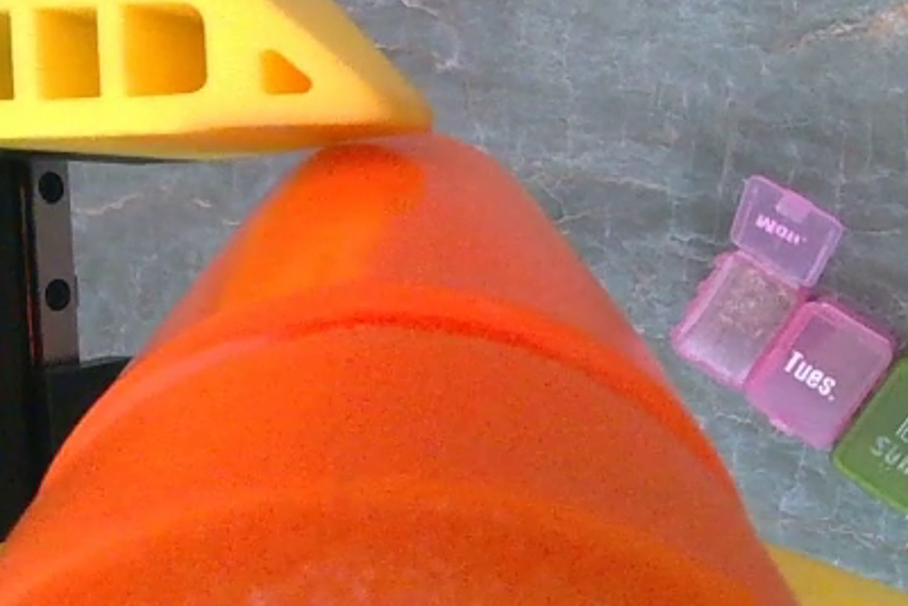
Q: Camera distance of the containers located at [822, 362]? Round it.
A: Roughly 0.26 m.
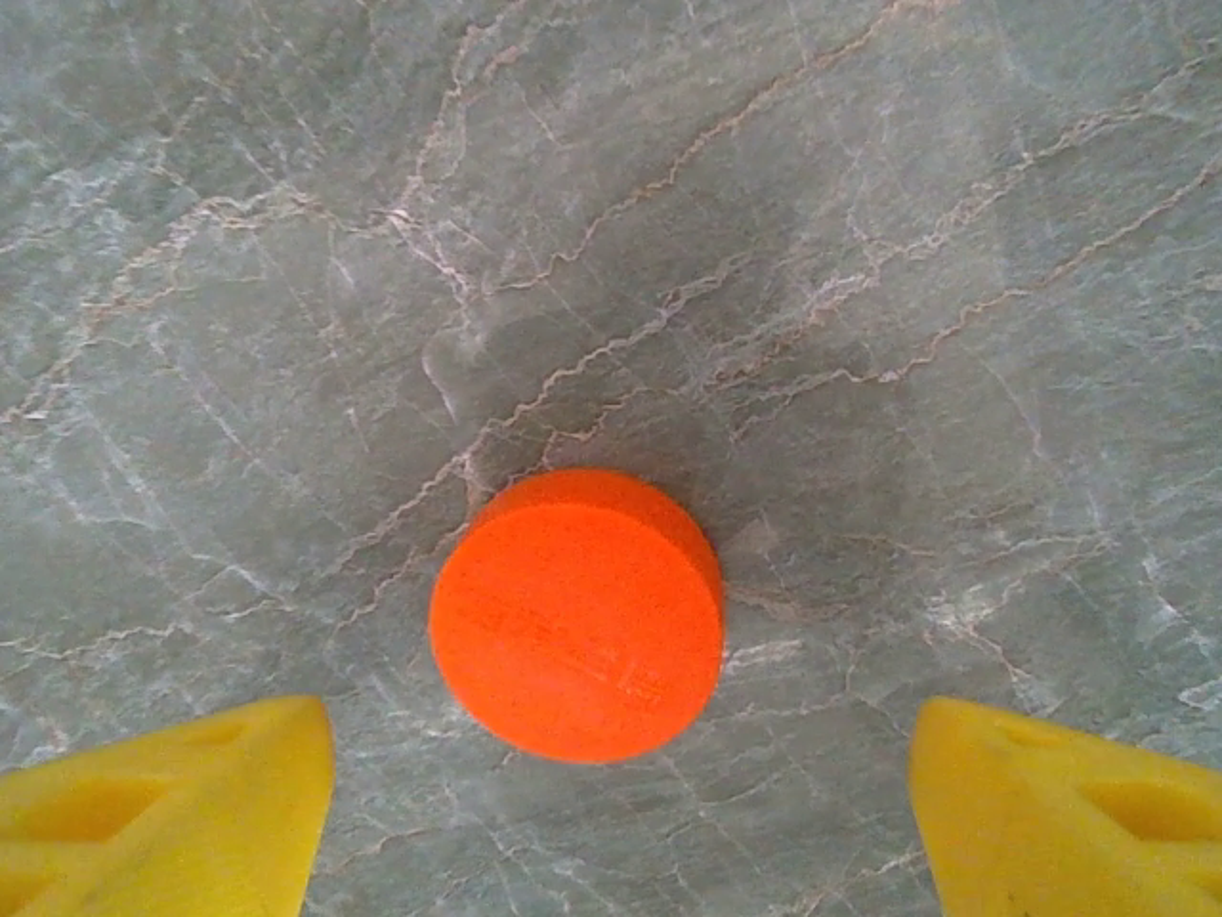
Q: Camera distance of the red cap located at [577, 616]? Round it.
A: Roughly 0.12 m.
